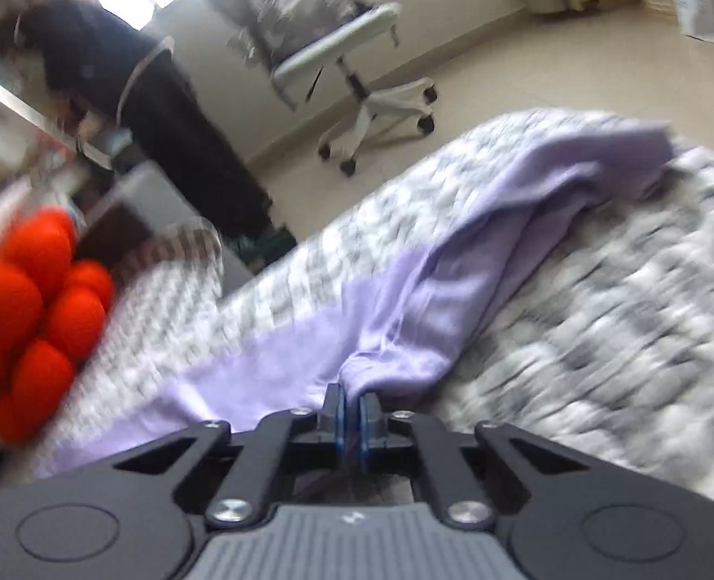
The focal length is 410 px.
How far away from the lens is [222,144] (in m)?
1.283

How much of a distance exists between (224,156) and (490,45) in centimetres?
144.0

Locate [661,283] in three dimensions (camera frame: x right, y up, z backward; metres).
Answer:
(0.133, 0.004, -0.140)

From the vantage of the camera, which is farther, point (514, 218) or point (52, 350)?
point (52, 350)

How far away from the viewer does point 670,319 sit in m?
0.128

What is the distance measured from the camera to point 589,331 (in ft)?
0.486

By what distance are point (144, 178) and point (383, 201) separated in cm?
59.8

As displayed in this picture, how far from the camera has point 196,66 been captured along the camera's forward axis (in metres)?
1.727

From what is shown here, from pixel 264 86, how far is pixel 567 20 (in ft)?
5.202

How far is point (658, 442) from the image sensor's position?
0.104 m

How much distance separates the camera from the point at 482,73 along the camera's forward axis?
1.483 meters

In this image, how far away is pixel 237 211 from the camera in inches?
51.46

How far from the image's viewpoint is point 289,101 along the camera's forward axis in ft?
4.399

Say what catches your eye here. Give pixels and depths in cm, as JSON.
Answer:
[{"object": "office chair", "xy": [337, 42], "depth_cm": 111.8}, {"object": "lavender garment", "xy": [457, 283], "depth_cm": 17.3}, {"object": "grey checked quilt", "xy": [649, 315], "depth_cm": 13.5}]

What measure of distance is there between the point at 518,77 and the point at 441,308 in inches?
59.19

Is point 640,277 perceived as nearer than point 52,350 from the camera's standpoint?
Yes

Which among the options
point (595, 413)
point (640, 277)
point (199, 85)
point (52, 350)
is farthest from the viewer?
point (199, 85)

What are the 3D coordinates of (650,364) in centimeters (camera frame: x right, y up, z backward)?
(11.2, -2.8, -12.3)
